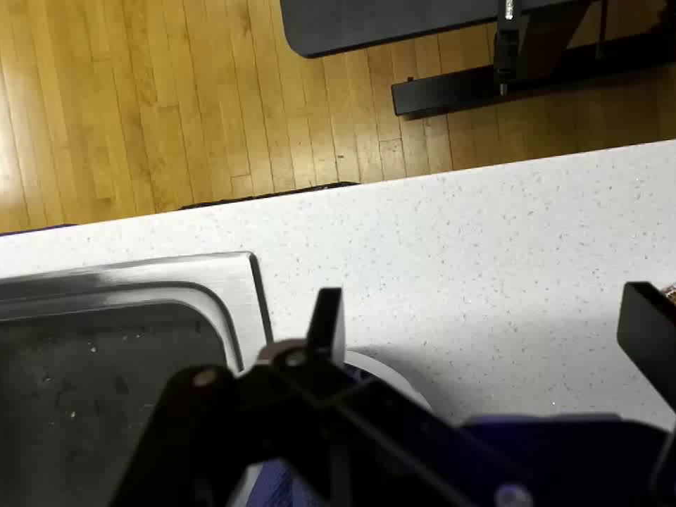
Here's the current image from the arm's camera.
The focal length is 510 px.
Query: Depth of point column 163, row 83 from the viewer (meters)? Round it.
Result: about 1.41 m
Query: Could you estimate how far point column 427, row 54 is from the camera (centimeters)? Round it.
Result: about 122 cm
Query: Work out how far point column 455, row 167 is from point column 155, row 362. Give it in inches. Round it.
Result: about 33 in
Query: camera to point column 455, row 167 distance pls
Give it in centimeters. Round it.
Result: about 123 cm
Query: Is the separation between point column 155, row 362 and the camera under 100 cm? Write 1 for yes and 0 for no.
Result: 1
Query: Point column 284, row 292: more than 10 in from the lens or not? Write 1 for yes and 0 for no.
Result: 1
